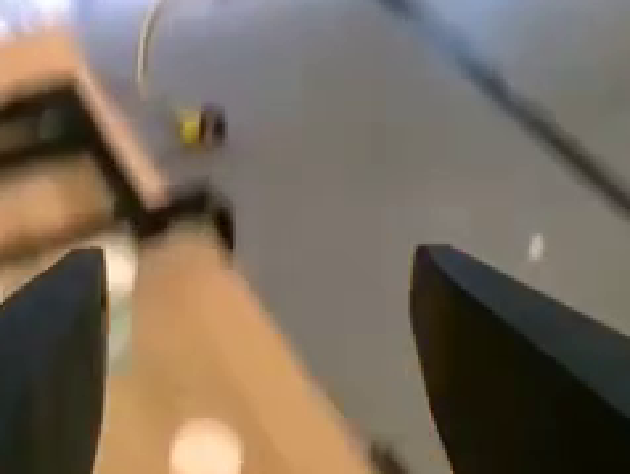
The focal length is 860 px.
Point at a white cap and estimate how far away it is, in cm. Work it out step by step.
Location: (207, 451)
Edge pixels: (170, 458), (242, 458)
Apparent size = 242 - 170 = 72 px
Physical size ~ 2.6 cm
Distance = focal length * physical size / apparent size = 860 * 2.6 / 72 = 31.1 cm
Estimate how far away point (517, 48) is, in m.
2.32
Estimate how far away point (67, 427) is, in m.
0.08
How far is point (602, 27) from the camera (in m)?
2.40
